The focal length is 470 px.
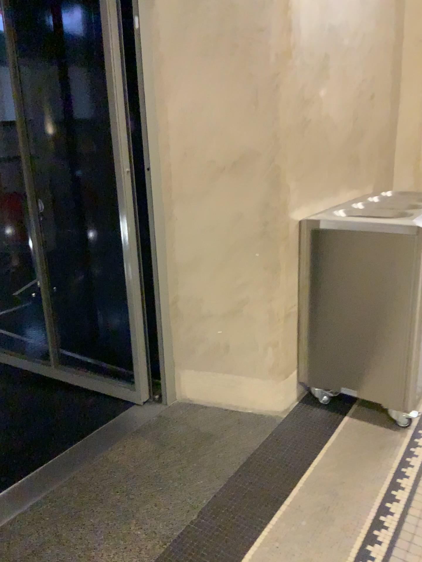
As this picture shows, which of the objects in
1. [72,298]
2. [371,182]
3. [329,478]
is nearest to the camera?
[329,478]

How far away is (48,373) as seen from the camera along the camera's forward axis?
2.92 meters

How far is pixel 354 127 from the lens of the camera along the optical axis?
270cm

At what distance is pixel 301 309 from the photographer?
2.32 m

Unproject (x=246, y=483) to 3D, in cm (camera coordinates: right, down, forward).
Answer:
(15, 86, 194)

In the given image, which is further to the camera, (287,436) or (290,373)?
(290,373)

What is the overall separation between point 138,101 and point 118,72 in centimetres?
15

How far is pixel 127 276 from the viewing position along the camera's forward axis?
2404mm

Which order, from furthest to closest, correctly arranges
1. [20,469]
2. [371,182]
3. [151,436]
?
[371,182] > [151,436] > [20,469]

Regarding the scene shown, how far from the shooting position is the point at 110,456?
7.02 feet

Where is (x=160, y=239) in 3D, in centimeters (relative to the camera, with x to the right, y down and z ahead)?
(-25, -18, 235)

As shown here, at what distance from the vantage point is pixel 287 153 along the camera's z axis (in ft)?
6.83

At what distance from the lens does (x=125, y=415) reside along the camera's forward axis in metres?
2.46

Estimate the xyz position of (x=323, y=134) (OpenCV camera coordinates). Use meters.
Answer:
(0.57, -0.71, 2.35)

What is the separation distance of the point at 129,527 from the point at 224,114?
1.74 meters

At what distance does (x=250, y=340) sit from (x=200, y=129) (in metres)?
1.05

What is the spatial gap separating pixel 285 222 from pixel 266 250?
0.54 ft

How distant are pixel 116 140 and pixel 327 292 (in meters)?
1.24

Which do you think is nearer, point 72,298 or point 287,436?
point 287,436

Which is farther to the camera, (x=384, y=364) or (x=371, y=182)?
(x=371, y=182)

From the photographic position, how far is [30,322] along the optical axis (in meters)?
3.41

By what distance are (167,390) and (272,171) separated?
133 centimetres

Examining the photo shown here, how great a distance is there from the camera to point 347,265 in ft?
7.19
